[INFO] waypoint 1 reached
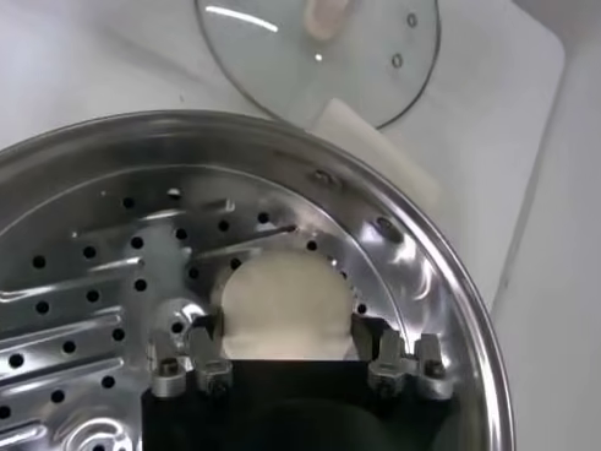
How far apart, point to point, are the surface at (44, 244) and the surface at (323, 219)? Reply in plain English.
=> That's roughly 15.8cm.
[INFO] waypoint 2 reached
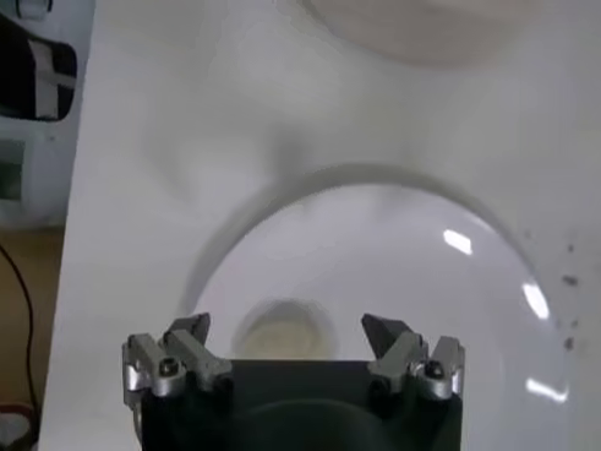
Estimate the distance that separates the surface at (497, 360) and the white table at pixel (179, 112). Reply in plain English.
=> approx 34.4cm
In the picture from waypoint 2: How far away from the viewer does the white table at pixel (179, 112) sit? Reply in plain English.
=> That's 33.6cm.
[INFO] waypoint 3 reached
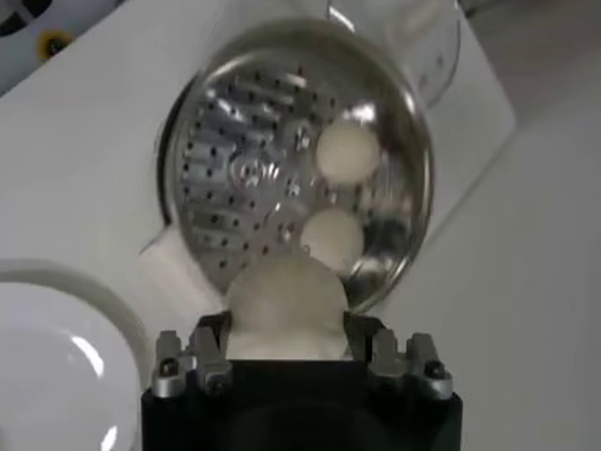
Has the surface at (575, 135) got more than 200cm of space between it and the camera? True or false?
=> false
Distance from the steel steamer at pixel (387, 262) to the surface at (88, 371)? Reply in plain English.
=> My estimate is 39.2cm.
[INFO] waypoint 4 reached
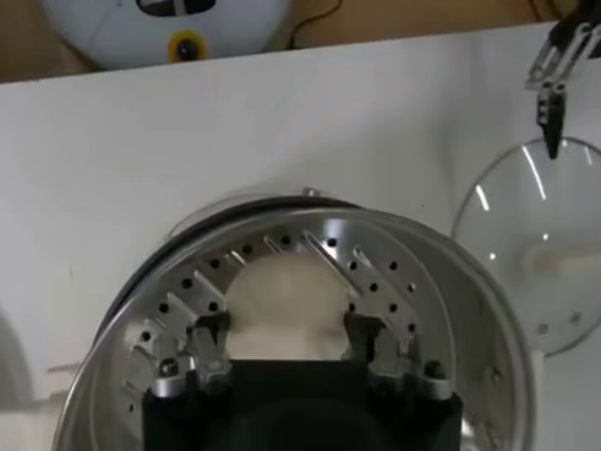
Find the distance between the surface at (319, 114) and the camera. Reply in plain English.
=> 43.7cm from the camera.
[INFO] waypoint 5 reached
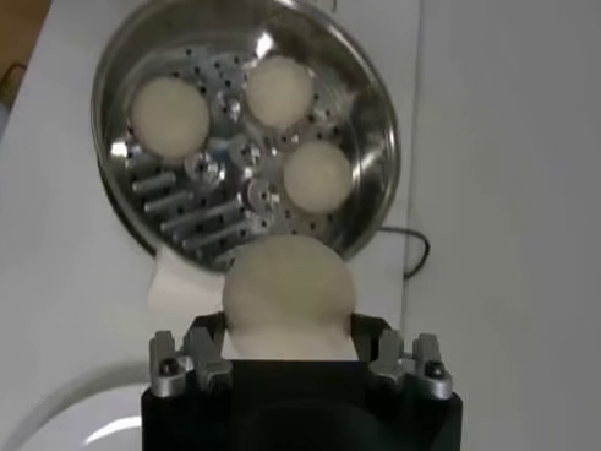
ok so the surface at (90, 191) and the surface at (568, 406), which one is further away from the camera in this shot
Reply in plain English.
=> Looks like the surface at (90, 191).
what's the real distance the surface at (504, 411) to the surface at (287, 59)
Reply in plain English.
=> roughly 44.2cm
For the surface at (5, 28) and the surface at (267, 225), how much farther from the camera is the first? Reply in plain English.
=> 78.1cm, approximately.
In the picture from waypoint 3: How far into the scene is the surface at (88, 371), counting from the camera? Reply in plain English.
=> I'd estimate 49.0cm.
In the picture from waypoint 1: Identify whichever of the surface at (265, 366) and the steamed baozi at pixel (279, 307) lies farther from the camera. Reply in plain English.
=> the steamed baozi at pixel (279, 307)
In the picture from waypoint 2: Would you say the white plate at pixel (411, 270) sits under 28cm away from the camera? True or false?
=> false
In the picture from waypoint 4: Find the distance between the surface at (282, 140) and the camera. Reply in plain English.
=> Close to 42.7cm.
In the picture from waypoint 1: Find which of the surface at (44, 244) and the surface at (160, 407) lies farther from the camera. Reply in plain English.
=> It would be the surface at (44, 244).
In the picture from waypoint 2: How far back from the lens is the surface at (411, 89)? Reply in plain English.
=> Approximately 37.6cm.
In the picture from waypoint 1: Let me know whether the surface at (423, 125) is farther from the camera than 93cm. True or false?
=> false
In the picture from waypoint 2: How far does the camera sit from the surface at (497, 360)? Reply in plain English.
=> Roughly 35.8cm.
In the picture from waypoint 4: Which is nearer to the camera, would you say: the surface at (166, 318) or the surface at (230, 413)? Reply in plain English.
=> The surface at (230, 413) is closer.
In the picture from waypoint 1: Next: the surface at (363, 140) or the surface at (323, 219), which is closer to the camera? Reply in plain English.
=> The surface at (323, 219), it seems.
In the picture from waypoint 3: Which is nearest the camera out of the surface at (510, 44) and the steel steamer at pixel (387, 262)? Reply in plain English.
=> The steel steamer at pixel (387, 262) is closer to the camera.
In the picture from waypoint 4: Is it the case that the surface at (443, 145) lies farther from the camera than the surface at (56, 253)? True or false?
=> true
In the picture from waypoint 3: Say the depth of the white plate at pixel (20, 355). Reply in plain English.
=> About 45.4cm.
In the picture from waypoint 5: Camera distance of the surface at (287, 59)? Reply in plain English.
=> It's about 43.7cm away.
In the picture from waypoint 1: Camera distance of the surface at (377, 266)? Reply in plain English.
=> The camera is 26.0cm from the surface at (377, 266).
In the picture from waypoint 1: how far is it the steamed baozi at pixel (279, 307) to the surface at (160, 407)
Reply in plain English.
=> Straight line: 10.8cm.
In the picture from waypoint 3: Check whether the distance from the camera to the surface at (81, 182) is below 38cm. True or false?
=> false
